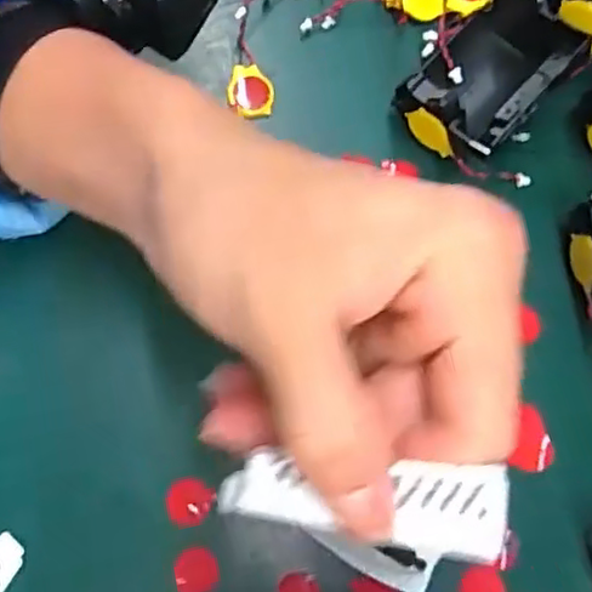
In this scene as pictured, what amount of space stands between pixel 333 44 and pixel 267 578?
0.22 metres

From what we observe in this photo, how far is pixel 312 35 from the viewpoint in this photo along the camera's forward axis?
1.103 feet

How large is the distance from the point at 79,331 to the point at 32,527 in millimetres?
73

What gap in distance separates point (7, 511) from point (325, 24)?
0.24 m

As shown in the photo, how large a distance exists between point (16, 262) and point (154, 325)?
2.41 inches

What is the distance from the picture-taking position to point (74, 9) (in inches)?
9.36

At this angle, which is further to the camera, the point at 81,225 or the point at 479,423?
the point at 81,225

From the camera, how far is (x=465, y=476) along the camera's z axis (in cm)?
17.2

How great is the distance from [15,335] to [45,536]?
0.08 m

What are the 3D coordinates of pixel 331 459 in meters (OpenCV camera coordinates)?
(0.007, 0.032, 0.156)

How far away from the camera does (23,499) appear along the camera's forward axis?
0.28 meters

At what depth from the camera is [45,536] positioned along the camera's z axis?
11.14 inches

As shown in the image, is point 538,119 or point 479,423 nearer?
point 479,423

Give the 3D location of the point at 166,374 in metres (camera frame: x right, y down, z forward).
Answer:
(-0.051, 0.030, 0.303)

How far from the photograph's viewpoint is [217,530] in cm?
28.7

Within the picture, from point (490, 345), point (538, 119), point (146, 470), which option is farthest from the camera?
point (538, 119)

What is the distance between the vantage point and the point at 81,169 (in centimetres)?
22.8

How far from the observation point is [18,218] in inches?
10.59

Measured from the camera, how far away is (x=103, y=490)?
28.9 cm

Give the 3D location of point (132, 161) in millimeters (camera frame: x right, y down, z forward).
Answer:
(-46, -38, 212)

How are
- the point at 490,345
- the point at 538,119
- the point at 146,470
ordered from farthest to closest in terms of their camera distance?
the point at 538,119
the point at 146,470
the point at 490,345

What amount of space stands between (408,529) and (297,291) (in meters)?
0.06
